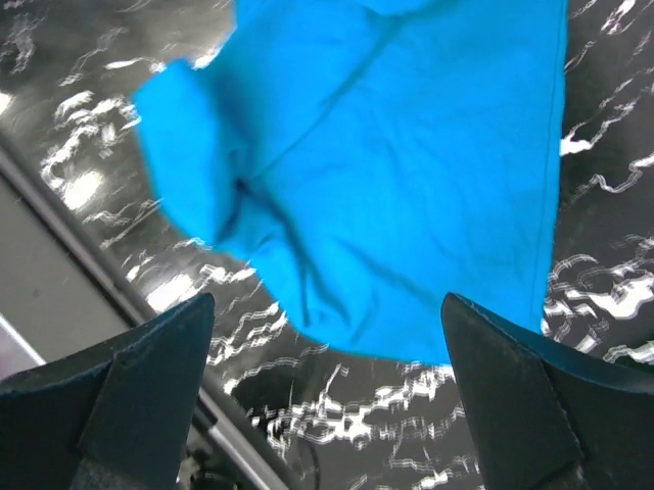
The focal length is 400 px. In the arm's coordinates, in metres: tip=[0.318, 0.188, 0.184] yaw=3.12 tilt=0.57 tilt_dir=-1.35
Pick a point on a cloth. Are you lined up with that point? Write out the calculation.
Cloth: pixel (362, 147)
Where the gripper would land: (361, 207)
Offset right in the picture ≈ 0.000 m
Offset up in the picture ≈ 0.044 m
Picture right, in the arm's axes = (cos(yaw), sin(yaw)) = (cos(3.12), sin(3.12)) = (-1.000, 0.022)
Picture up, in the arm's axes = (-sin(yaw), cos(yaw)) = (-0.022, -1.000)
Move = offset right × picture right + offset up × picture up = 0.000 × (-1.000, 0.022) + 0.044 × (-0.022, -1.000) = (-0.001, -0.044) m
Target = tip + move = (0.318, 0.188) + (-0.001, -0.044) = (0.317, 0.144) m
Distance to move = √((-0.001)² + (-0.044)²) = 0.044 m
Lined up (within 0.02 m)? 0.044 ≥ 0.02, so no
